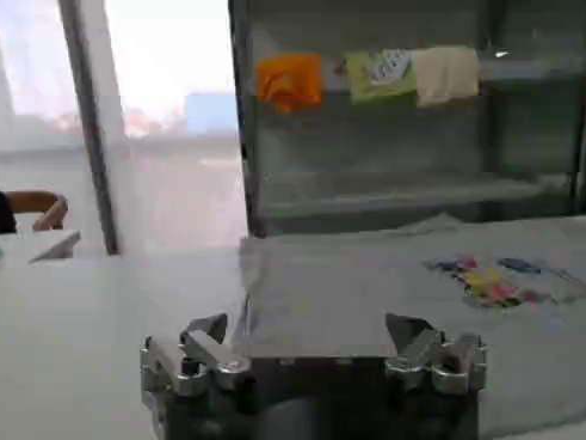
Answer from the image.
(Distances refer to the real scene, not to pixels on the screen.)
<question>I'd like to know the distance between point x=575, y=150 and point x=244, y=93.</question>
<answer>37.3 inches</answer>
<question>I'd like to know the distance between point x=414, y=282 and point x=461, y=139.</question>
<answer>50.4 inches</answer>
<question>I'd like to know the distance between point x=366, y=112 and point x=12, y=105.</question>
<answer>60.2 inches</answer>
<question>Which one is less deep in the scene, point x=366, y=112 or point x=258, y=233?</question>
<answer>point x=258, y=233</answer>
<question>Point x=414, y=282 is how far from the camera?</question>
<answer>18.8 inches</answer>
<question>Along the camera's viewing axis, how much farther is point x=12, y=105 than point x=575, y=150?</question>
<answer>22.1 inches</answer>
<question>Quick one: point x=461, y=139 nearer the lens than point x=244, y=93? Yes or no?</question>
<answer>no</answer>
